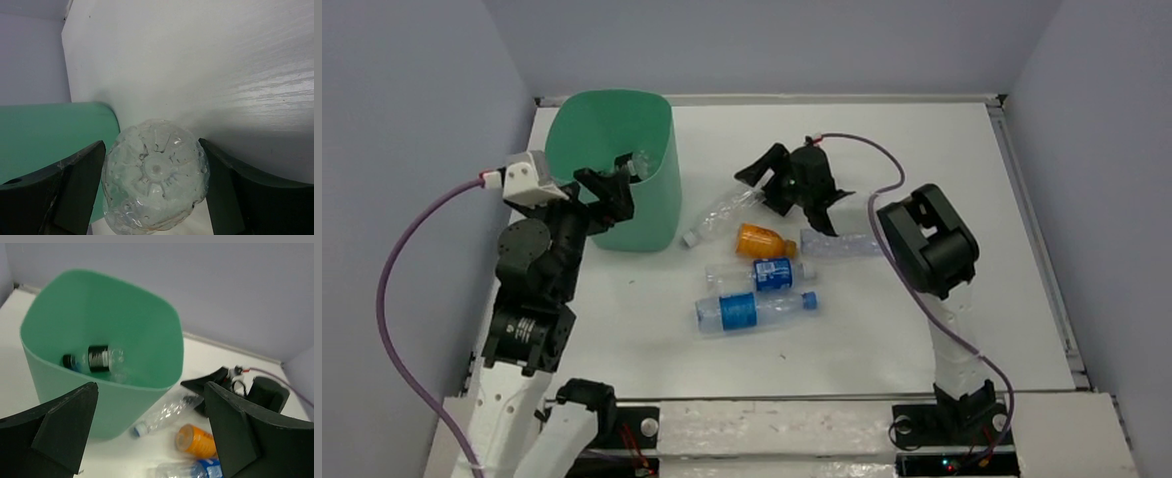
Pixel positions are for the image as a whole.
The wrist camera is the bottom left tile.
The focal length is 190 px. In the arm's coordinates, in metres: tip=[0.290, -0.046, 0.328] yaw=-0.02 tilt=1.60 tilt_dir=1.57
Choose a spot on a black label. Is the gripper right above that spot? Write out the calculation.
Black label: at (98, 358)
Where the gripper would land: (93, 470)
Offset right in the picture ~ -0.044 m, after correcting for the viewing angle (in raw pixels, the point is right of the landing spot)
Offset up in the picture ~ 0.192 m
Picture right, in the arm's axes = (cos(yaw), sin(yaw)) = (cos(-0.02), sin(-0.02)) = (1.000, -0.020)
Picture up, in the arm's axes = (-sin(yaw), cos(yaw)) = (0.020, 1.000)
Move = offset right * picture right + offset up * picture up = -0.044 * (1.000, -0.020) + 0.192 * (0.020, 1.000) = (-0.040, 0.193) m
Goal = tip + move = (0.290, -0.046) + (-0.040, 0.193) = (0.250, 0.147) m
Length of the move = sqrt((-0.040)**2 + 0.193**2) = 0.197 m
Lined up (within 0.02 m)? 0.197 >= 0.02, so no
